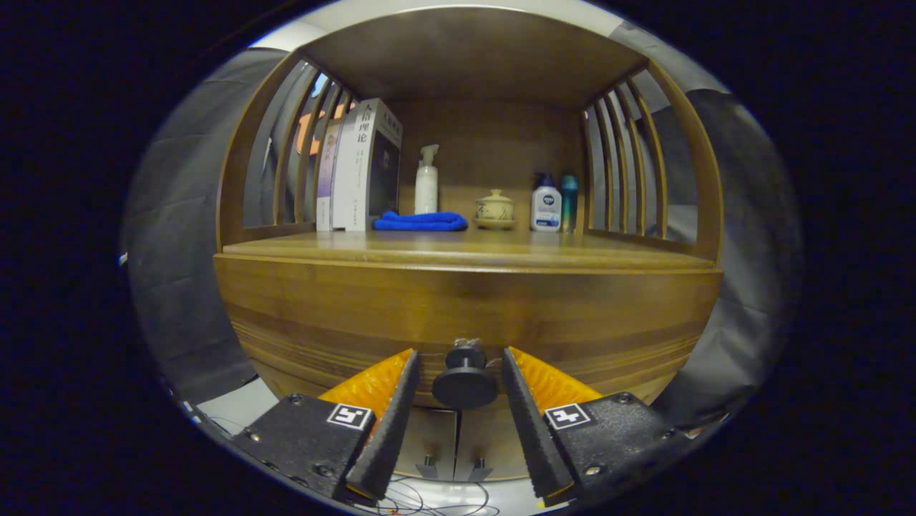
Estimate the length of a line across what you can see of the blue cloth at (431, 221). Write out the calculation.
Actual span ≈ 13.6 cm
Edge pixels: (375, 220), (466, 222)
Span in the image = sqrt((466 - 375)^2 + (222 - 220)^2) = 91 px
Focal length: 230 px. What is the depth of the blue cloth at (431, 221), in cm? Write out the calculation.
Distance from the camera = focal length * actual span / span in the image = 230 * 13.6 / 91 = 34.4 cm
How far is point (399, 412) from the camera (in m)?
0.076
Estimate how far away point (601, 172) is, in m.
0.371
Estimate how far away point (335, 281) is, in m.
0.135
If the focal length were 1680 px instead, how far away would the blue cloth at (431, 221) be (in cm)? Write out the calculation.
Distance from the camera = focal length * actual span / span in the image = 1680 * 13.6 / 91 = 251.1 cm
